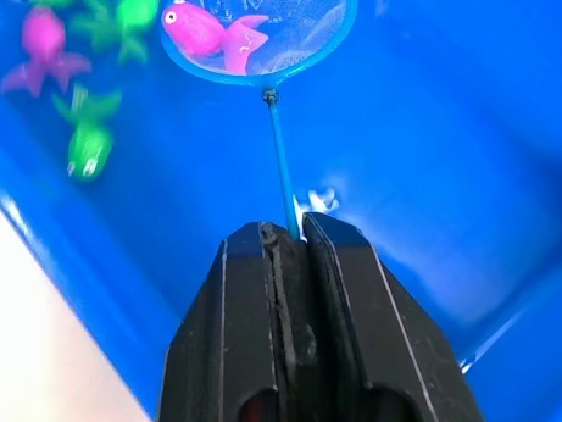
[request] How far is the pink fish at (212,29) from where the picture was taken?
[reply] 176mm.
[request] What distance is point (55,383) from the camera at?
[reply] 175mm.
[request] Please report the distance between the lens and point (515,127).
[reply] 200mm.
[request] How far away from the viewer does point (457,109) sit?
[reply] 203mm.
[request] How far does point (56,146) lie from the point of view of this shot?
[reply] 184mm.
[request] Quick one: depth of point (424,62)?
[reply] 205mm.
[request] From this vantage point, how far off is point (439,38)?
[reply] 203mm.
